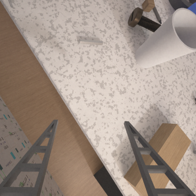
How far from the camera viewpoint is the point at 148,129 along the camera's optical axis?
274 mm

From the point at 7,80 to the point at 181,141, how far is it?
97.6 cm

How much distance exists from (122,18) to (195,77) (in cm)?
26.2

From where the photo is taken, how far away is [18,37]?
835mm

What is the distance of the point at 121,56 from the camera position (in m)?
0.278

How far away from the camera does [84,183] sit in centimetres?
86.3

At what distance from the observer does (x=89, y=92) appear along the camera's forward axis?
23.5cm

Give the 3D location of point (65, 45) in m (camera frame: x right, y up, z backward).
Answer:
(-0.067, 0.106, -0.231)

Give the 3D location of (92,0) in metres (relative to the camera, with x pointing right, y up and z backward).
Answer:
(-0.013, 0.225, -0.272)

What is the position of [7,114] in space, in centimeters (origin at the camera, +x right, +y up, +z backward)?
(-55.3, -9.9, -66.6)

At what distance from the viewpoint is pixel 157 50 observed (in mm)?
233

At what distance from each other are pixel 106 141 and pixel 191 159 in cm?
23.0

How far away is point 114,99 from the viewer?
0.254 metres

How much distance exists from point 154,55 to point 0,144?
1.863ft

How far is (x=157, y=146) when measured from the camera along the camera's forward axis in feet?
0.801

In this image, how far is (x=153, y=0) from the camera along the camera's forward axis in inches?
12.44

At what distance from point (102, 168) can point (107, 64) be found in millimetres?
900
